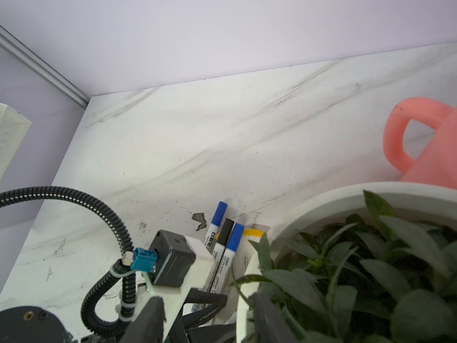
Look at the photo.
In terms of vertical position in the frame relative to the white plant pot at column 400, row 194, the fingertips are further down.
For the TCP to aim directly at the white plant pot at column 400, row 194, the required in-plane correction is 4.3 in to the right and 1.1 in up.
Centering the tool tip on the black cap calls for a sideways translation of 1.2 in to the right.
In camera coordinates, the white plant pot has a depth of 4.7 in.
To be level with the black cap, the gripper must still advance 6.7 in.
